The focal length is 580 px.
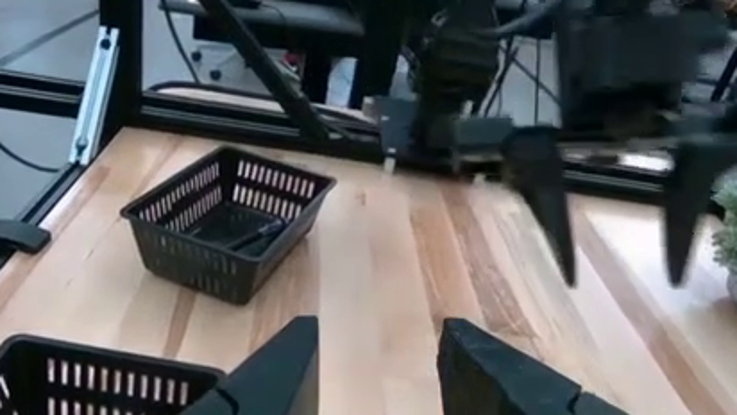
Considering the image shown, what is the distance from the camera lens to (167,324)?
0.382 m

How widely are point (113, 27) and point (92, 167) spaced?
6.17 inches

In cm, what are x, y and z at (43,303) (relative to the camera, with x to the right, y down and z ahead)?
(-22.0, 6.5, 37.4)

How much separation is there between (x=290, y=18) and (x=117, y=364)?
2.829ft

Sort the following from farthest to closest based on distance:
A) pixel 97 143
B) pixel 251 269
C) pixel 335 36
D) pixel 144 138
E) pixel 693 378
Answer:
1. pixel 335 36
2. pixel 144 138
3. pixel 97 143
4. pixel 693 378
5. pixel 251 269

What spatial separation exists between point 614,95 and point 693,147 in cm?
4.9

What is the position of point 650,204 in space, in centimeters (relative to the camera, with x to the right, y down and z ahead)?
(34.7, -0.2, 74.5)

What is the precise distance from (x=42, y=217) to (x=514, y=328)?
395mm

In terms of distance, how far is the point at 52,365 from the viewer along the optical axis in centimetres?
27.9

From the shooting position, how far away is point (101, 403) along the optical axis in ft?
0.931

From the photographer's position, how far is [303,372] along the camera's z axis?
0.256 ft

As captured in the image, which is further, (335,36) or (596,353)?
(335,36)

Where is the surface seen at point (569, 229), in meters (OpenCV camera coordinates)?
(0.113, 0.013, 0.338)

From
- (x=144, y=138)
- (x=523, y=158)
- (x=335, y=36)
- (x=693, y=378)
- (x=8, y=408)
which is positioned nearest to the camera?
(x=8, y=408)

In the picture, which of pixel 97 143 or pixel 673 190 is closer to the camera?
pixel 673 190

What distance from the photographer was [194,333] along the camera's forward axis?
379mm

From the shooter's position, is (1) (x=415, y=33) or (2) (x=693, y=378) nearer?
(2) (x=693, y=378)

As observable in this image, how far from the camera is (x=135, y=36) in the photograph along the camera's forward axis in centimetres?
61.7

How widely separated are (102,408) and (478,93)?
506 mm

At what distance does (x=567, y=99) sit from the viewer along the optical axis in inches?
13.33

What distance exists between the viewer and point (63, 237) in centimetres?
44.5

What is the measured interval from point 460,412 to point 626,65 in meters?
0.253

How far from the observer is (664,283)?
0.571 m
